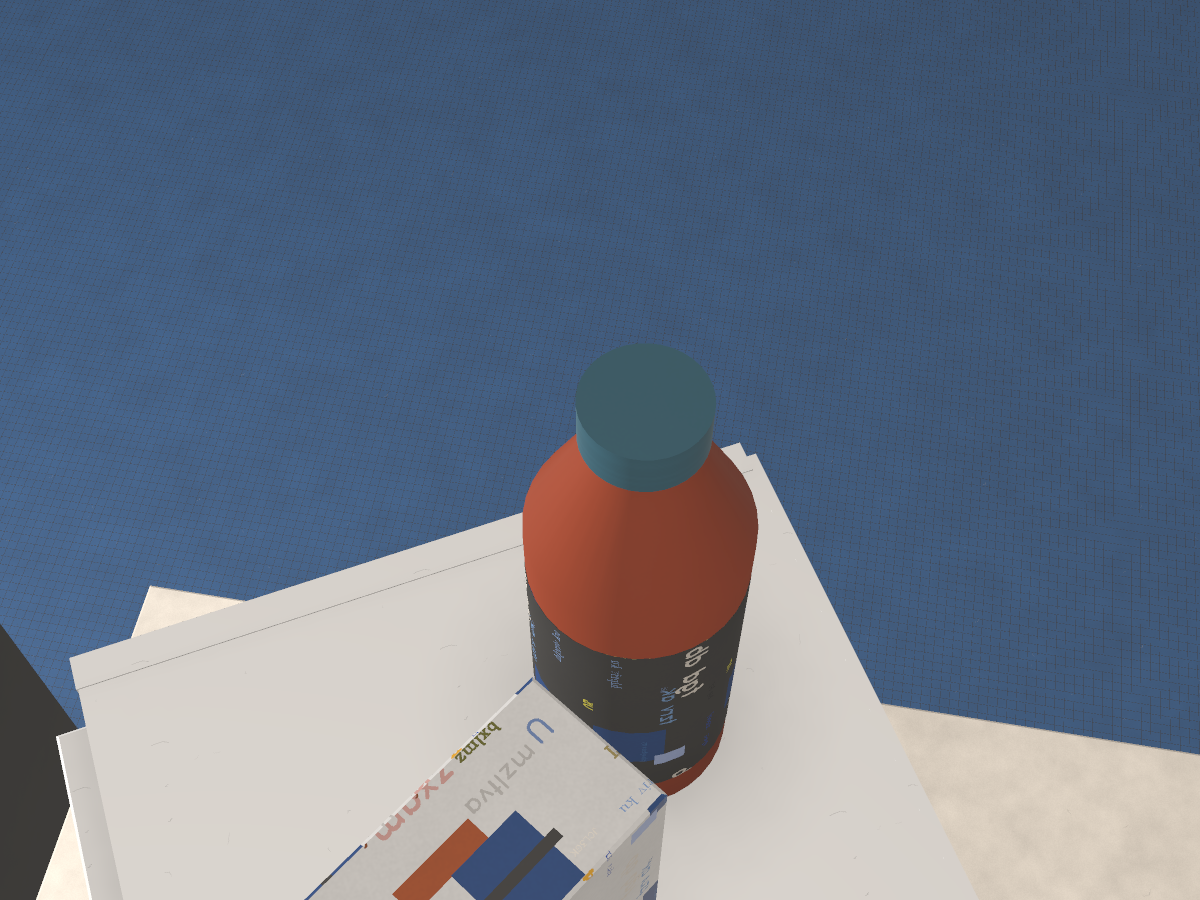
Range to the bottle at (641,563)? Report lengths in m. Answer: Around 0.36 m.
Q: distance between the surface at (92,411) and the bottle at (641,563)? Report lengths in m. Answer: Around 2.05 m.
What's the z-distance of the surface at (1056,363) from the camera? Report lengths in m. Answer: Around 2.31 m.
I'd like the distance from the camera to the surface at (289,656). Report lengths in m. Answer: Around 0.49 m.
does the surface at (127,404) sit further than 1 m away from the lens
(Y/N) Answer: Y.
